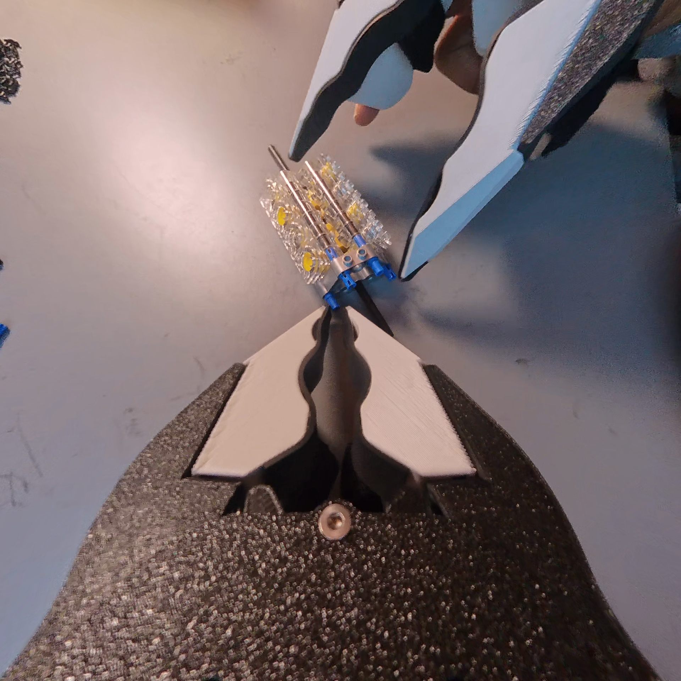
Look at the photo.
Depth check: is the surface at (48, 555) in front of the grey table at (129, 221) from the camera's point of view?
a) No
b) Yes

b)

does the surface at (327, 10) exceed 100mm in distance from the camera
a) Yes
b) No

a)

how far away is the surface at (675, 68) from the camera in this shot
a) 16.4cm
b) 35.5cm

a)

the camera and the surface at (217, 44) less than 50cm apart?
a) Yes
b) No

a)

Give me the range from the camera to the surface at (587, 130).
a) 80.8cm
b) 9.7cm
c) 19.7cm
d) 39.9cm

c)

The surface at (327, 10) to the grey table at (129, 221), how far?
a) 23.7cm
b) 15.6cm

a)

